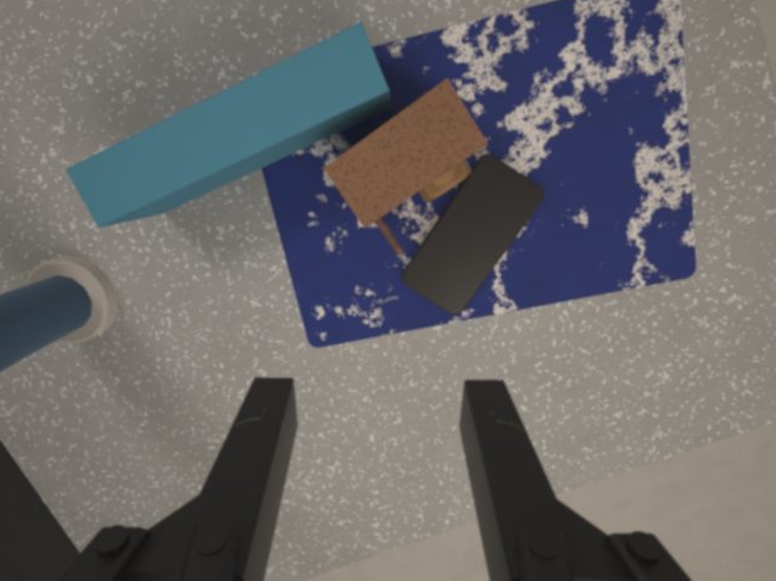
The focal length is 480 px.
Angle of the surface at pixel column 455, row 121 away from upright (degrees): 90
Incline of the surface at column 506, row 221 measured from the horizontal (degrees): 0
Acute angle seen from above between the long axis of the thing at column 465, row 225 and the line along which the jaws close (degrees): 58
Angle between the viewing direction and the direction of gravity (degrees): 15
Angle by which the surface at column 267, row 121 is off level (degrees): 0
